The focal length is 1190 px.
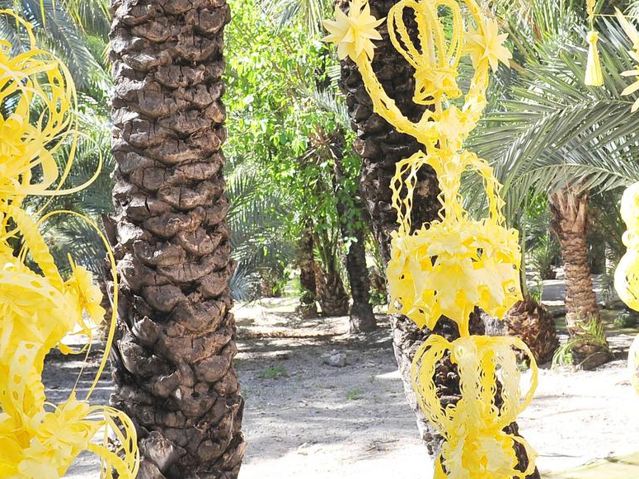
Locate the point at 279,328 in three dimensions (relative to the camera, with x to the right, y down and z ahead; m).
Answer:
(-0.60, 1.40, 19.20)

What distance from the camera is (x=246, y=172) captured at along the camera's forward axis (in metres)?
16.7

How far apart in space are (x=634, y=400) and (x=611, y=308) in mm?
7640

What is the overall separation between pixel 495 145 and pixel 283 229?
9488 millimetres

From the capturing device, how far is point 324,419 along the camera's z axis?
11386 mm

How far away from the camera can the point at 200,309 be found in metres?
3.75

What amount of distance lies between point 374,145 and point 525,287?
12.5 meters

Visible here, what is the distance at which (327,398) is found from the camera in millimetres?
12481

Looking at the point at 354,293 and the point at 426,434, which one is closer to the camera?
the point at 426,434

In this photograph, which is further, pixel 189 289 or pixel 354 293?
pixel 354 293

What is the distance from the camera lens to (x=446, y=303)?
2357 millimetres

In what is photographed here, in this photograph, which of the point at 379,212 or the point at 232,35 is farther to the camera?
the point at 232,35

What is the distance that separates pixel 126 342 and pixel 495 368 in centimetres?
167

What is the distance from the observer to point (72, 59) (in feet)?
41.3

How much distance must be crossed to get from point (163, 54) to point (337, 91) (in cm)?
1312

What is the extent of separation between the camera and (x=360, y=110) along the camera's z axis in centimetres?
476

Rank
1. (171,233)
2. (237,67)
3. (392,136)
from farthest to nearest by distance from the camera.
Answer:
(237,67) → (392,136) → (171,233)

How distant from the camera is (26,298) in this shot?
1.77 metres

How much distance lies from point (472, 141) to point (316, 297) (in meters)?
12.8

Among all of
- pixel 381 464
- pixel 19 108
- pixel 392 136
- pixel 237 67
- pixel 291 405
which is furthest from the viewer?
pixel 237 67

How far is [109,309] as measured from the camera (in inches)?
219

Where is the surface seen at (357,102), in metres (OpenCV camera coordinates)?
(0.15, -0.55, 4.78)

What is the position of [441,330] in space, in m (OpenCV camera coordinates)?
(0.51, 0.38, 4.98)
